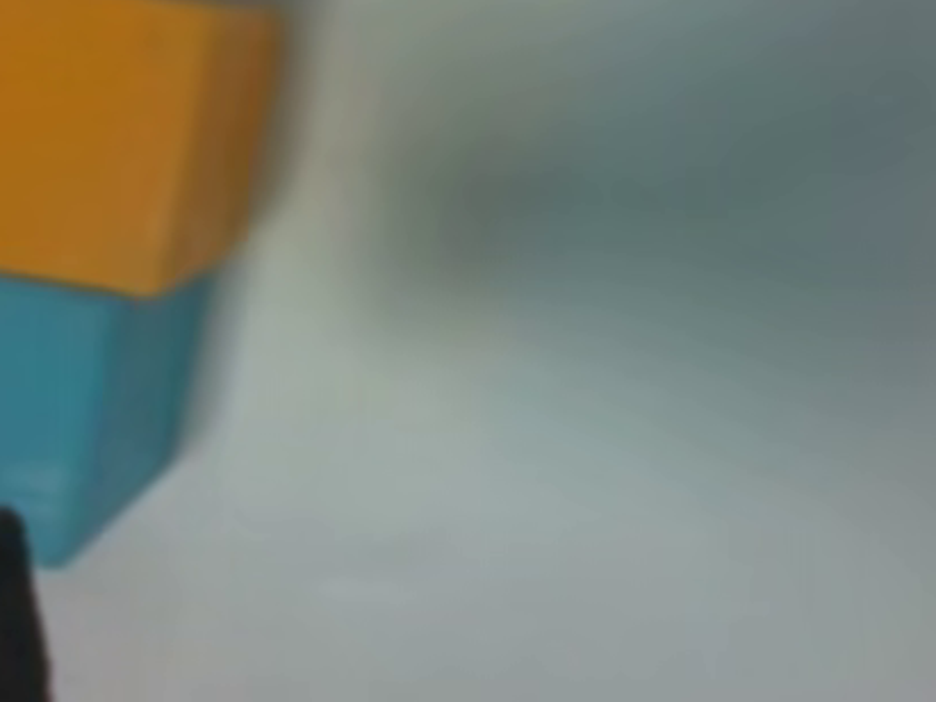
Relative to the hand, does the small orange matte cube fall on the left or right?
Left.
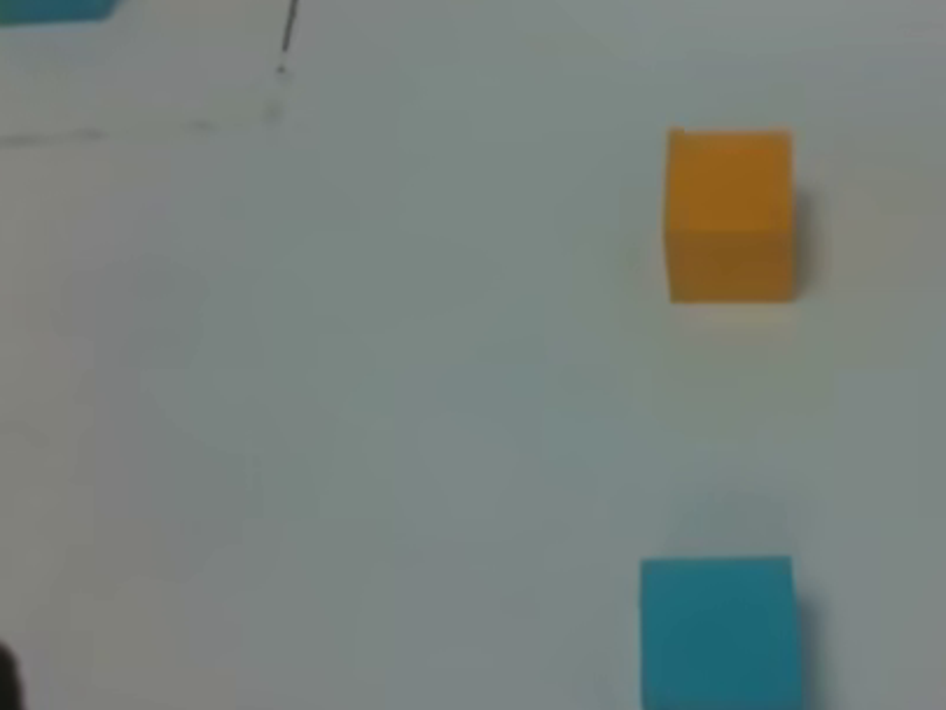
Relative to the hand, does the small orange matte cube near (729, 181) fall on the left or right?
Right.
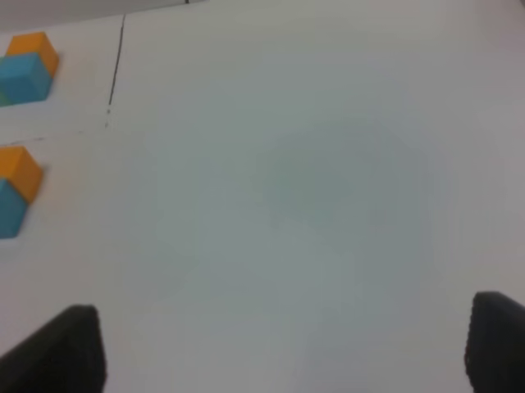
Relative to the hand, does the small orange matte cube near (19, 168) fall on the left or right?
Left.
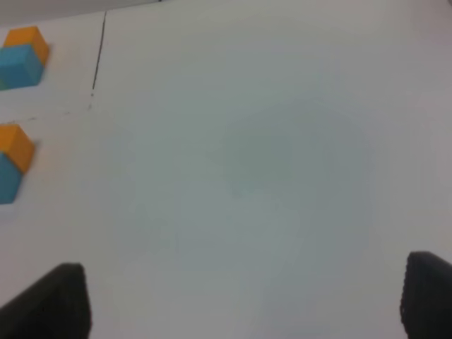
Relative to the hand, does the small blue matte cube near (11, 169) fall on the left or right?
Left.
